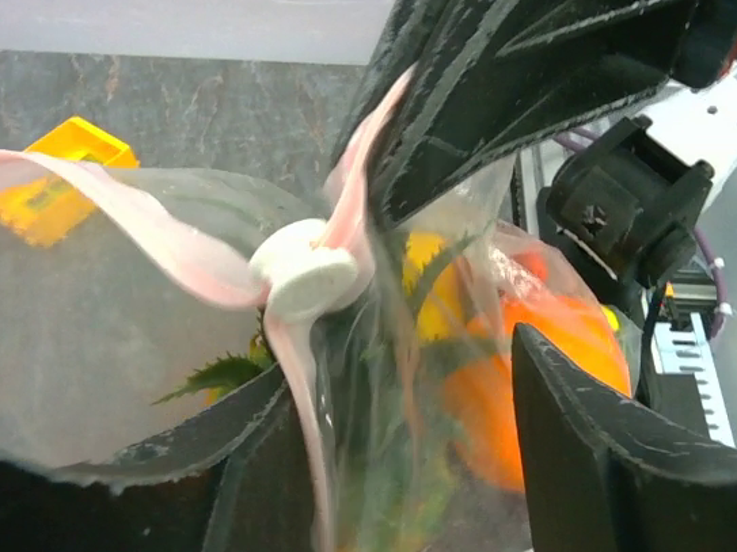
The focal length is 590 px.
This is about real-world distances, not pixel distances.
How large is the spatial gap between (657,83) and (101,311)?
0.416 metres

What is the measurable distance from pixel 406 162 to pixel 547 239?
1.248 feet

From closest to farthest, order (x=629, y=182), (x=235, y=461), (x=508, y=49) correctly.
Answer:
(x=235, y=461)
(x=508, y=49)
(x=629, y=182)

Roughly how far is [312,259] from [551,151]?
471 mm

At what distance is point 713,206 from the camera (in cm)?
47.8

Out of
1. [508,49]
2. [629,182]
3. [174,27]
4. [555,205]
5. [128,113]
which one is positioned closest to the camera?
[508,49]

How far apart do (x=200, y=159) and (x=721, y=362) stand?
45.3 cm

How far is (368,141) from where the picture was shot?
100mm

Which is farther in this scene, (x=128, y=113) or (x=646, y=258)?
(x=128, y=113)

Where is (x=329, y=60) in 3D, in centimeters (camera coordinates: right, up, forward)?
(-3.9, 22.2, 60.6)

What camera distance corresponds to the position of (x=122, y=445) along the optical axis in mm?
391

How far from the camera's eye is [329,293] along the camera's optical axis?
0.345ft

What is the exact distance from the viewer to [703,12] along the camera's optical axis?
11.5 cm

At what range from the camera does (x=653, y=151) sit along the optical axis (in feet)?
1.050

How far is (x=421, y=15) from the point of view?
97mm

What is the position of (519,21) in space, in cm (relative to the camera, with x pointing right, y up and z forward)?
(2.6, 4.4, 9.9)

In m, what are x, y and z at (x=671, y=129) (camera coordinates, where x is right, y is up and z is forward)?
(0.175, 0.085, 0.320)

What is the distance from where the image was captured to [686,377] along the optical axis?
393 millimetres

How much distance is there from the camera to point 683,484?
1.78 inches

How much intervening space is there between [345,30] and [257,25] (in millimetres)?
90

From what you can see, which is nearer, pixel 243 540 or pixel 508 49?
pixel 243 540

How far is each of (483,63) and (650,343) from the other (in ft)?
1.206

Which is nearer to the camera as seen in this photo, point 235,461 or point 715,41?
point 235,461
